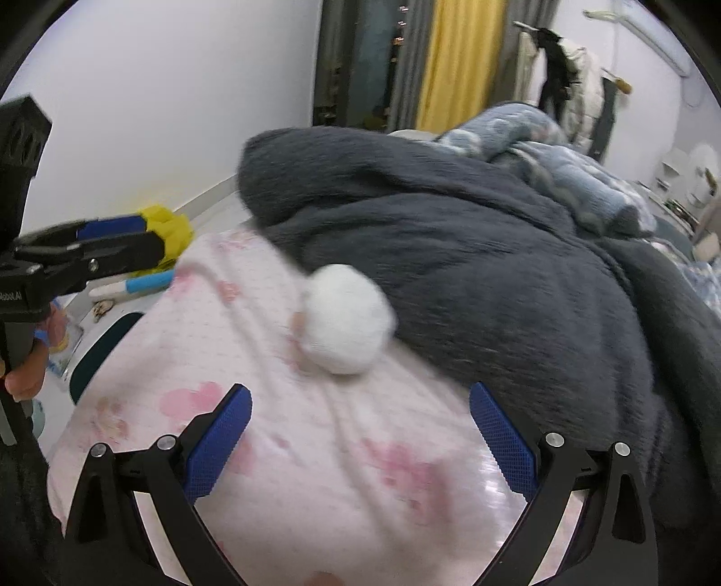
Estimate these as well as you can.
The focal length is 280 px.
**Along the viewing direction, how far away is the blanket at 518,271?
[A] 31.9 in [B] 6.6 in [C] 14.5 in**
B

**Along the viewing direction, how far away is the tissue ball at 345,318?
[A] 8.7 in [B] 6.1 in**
B

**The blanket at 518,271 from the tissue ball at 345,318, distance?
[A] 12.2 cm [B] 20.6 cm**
A

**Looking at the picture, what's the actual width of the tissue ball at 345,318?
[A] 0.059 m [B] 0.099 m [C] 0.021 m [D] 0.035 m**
A

